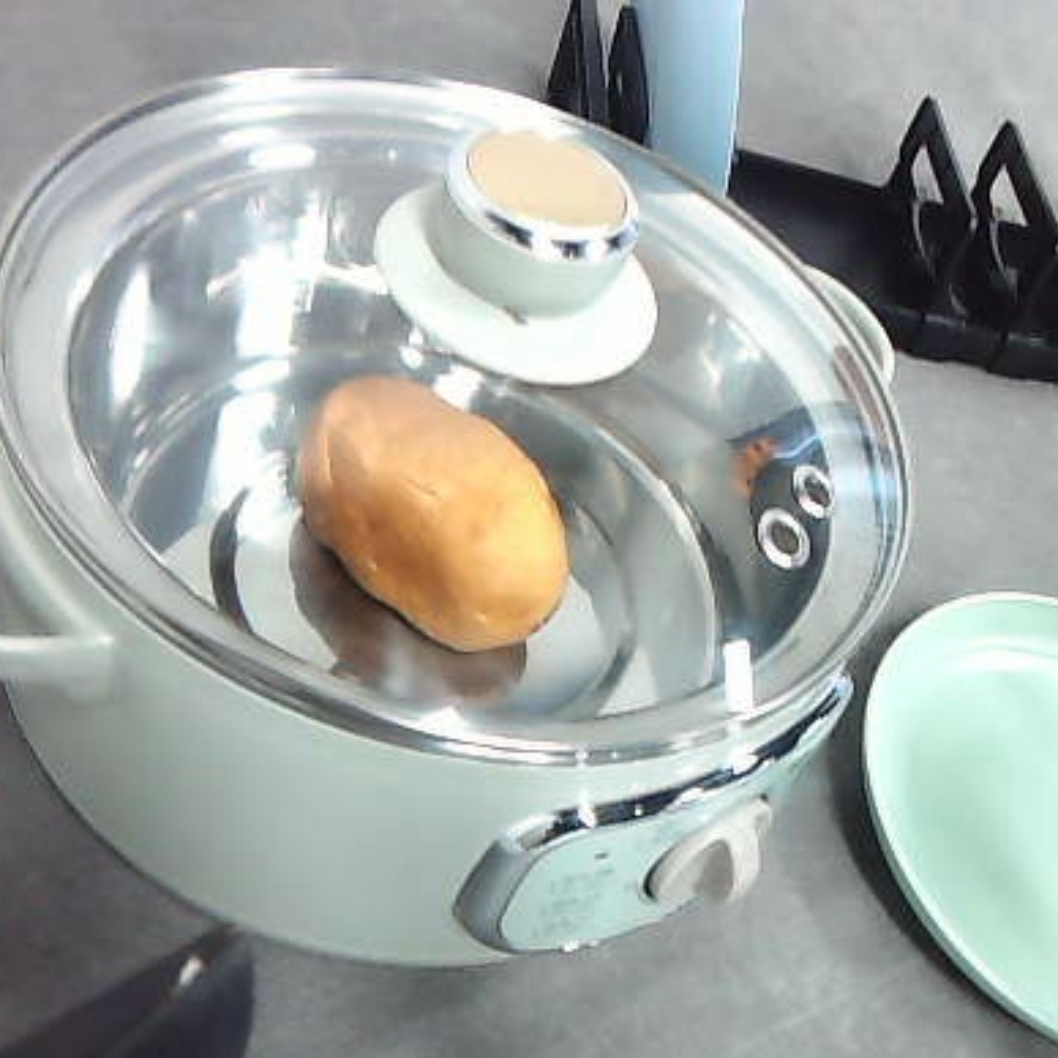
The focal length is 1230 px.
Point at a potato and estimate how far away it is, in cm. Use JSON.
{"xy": [437, 516], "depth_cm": 35.4}
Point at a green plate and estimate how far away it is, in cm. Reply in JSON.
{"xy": [1045, 743], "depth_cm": 52.7}
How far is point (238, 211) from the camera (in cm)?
36.6
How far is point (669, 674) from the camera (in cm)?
43.3
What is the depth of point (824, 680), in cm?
31.2
